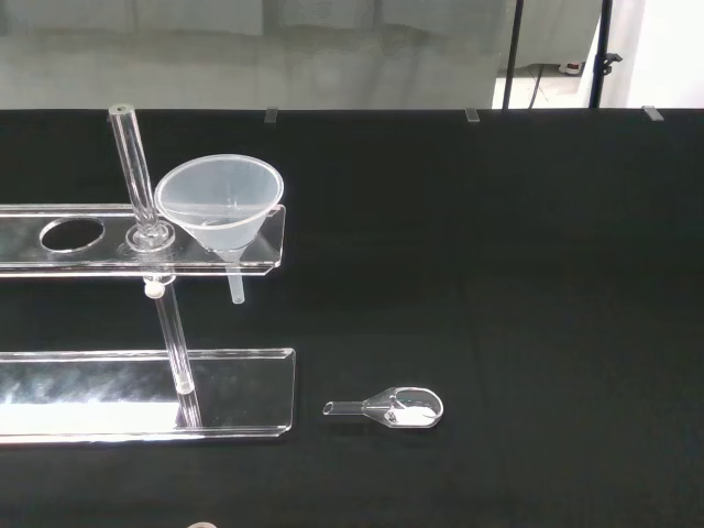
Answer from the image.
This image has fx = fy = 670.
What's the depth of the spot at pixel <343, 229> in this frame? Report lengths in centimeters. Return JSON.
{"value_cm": 81.7}
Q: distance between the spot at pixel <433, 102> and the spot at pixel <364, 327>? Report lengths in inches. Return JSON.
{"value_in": 32.4}
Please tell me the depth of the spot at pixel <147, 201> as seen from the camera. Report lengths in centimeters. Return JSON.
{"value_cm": 48.7}
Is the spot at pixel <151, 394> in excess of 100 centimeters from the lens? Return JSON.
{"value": false}
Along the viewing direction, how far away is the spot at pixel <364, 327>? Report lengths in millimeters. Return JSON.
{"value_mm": 692}
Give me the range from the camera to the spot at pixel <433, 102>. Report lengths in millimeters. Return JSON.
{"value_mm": 1395}
